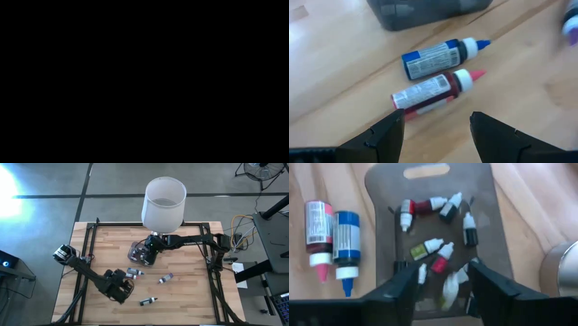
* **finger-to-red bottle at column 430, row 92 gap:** 2.6 in.
